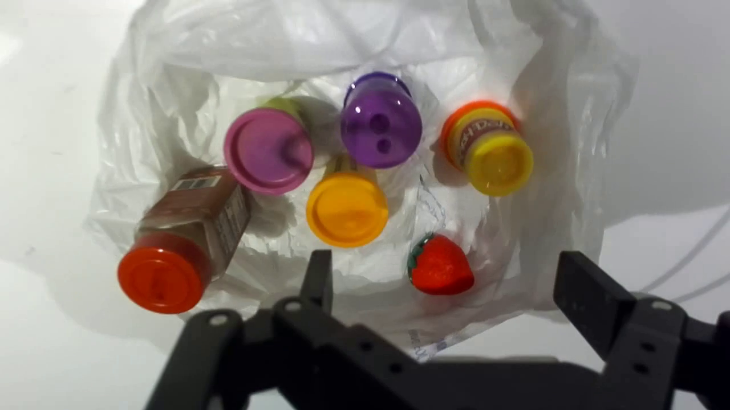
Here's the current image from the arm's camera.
Measured from the camera, the strawberry at [442, 266] is 0.299 metres away.
In this image, the depth of pixel [67, 91] is roughly 0.273 metres.
Measured in 3D, the distance from pixel [32, 291] to the strawberry at [442, 266] is 0.342 metres.
The 3D distance between pixel [573, 72] and pixel [188, 285] comes to 0.234 metres.
Comparing pixel [701, 303] and pixel [188, 285], the smaller distance from the camera belongs to pixel [188, 285].
